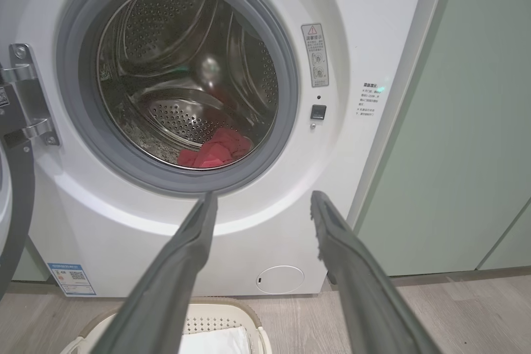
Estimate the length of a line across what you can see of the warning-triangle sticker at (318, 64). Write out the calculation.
True size ≈ 8.2 cm
Edges: (311, 24), (322, 86)
Size in pixels = √((322 − 311)² + (86 − 24)²) = 63 px
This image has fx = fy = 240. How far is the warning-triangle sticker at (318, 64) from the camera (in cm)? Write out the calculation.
Distance from the camera = focal length × true size ÷ size in pixels = 240 × 8.2 ÷ 63 = 31.2 cm
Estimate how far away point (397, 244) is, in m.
0.543
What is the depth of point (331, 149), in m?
0.389
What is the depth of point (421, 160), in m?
0.428
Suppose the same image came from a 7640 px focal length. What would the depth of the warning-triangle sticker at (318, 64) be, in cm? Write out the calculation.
Distance from the camera = focal length × true size ÷ size in pixels = 7640 × 8.2 ÷ 63 = 994.4 cm
